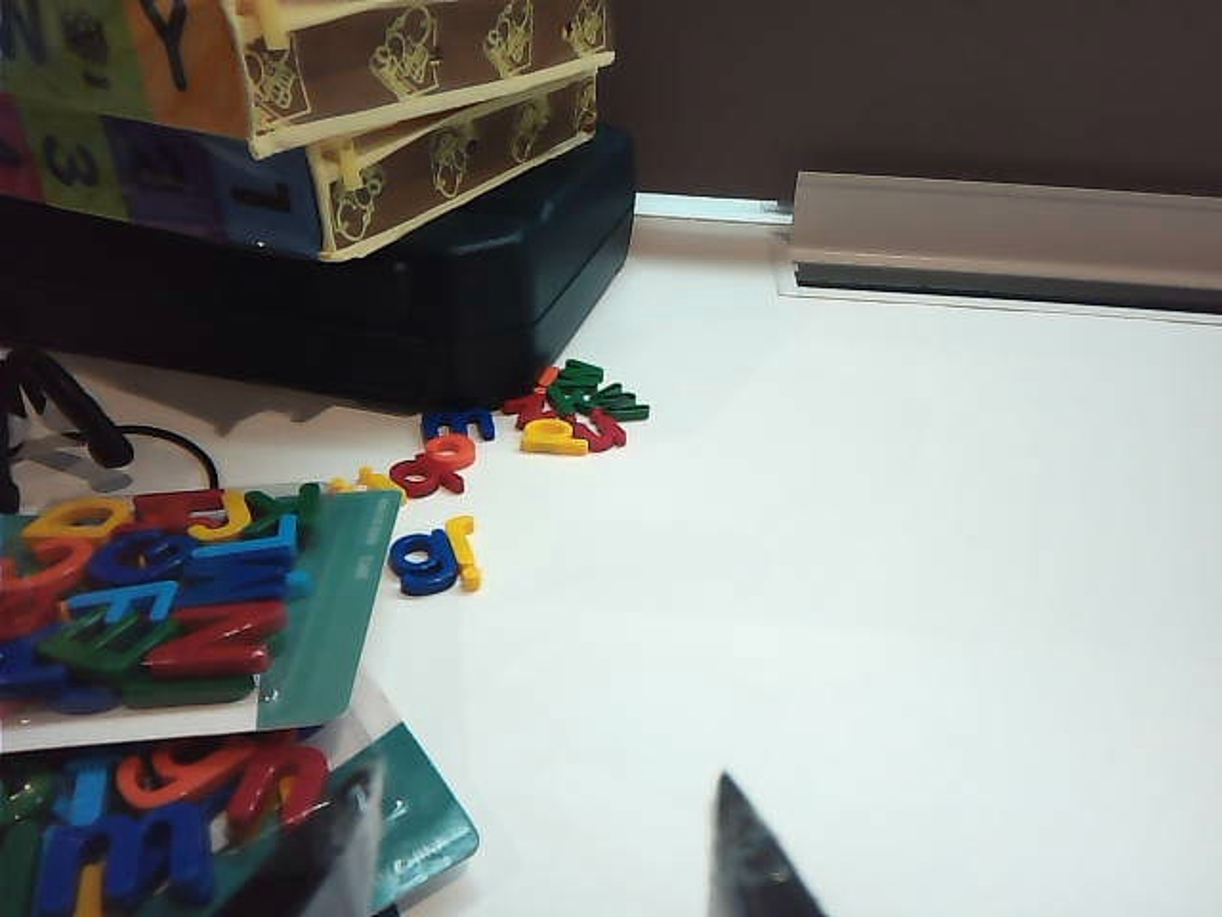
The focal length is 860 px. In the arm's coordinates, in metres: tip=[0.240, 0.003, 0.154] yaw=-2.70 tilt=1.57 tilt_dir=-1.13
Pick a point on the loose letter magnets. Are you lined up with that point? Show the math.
Loose letter magnets: pixel (526, 430)
Spot straight below the gripper: below the picture
Error right in the picture ≈ -0.041 m
Error up in the picture ≈ 0.308 m
Picture right, in the arm's axes = (cos(yaw), sin(yaw)) = (cos(-2.70), sin(-2.70)) = (-0.904, -0.427)
Picture up, in the arm's axes = (-sin(yaw), cos(yaw)) = (0.427, -0.904)
Move = error right × picture right + error up × picture up = -0.041 × (-0.904, -0.427) + 0.308 × (0.427, -0.904) = (0.169, -0.261) m
New position = tip + move = (0.240, 0.003) + (0.169, -0.261) = (0.409, -0.258) m
Length of the move = √(0.169² + (-0.261)²) = 0.311 m
Lined up (within 0.02 m)? 0.311 ≥ 0.02, so no
